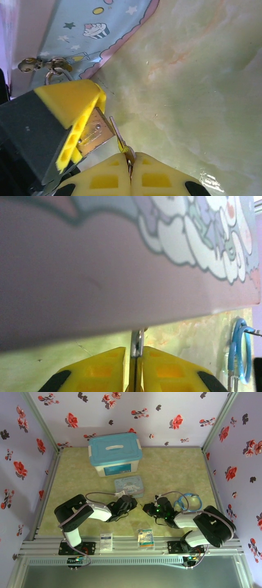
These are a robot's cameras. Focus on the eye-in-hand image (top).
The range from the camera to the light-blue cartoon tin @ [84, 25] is 0.106 metres.
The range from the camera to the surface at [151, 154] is 0.124 metres.
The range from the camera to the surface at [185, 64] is 0.096 metres.
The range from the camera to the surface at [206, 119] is 0.089 metres.
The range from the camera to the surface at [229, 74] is 0.078 metres.
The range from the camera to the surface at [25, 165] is 0.113 metres.
